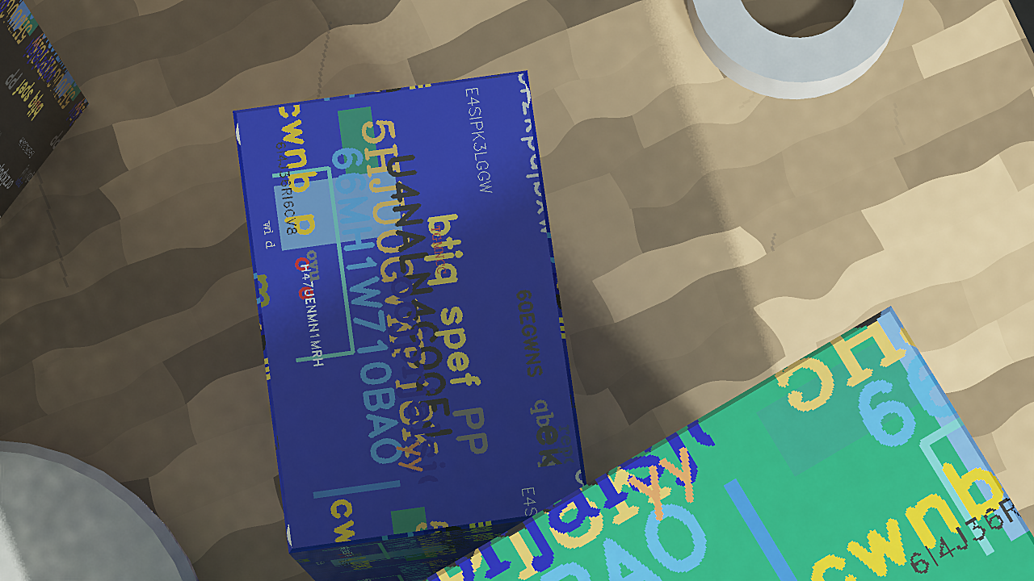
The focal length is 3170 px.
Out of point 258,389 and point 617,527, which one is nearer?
point 617,527

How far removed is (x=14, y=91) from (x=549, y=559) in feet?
0.97

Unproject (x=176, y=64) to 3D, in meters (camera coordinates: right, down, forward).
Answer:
(-0.089, -0.059, 0.828)

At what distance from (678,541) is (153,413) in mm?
327

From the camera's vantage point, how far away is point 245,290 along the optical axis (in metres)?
0.82

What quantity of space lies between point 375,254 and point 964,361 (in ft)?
0.75

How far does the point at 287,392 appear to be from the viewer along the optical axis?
0.63m

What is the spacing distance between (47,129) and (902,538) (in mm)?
358

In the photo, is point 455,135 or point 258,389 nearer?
point 455,135

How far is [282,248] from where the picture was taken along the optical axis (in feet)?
2.10

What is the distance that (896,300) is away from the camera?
0.82m

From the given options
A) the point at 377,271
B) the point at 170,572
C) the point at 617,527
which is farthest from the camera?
the point at 170,572

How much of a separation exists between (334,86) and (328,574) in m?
0.18

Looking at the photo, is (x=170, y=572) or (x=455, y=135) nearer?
(x=455, y=135)

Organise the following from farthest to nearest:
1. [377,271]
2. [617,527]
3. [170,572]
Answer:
1. [170,572]
2. [377,271]
3. [617,527]

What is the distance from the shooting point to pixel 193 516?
0.81 m

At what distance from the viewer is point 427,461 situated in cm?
63.2

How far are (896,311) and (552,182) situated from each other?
9.5 centimetres

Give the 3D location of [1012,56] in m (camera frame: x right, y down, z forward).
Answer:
(0.129, -0.061, 0.826)

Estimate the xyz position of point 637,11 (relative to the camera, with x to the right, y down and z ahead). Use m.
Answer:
(0.032, -0.073, 0.829)

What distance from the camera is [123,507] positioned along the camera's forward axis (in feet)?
2.61

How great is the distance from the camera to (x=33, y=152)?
0.81m

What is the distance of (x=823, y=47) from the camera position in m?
0.81
